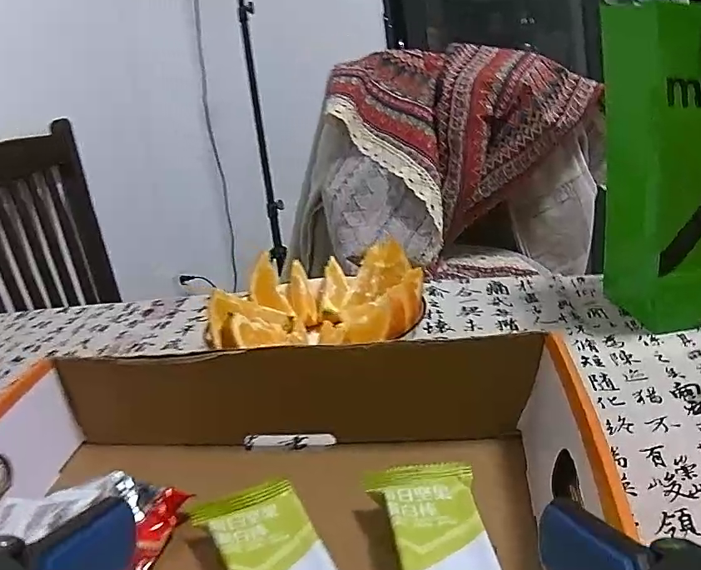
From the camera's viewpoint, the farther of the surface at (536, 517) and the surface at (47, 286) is the surface at (47, 286).
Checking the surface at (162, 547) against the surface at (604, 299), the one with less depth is the surface at (162, 547).
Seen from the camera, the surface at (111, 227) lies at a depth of 53in.
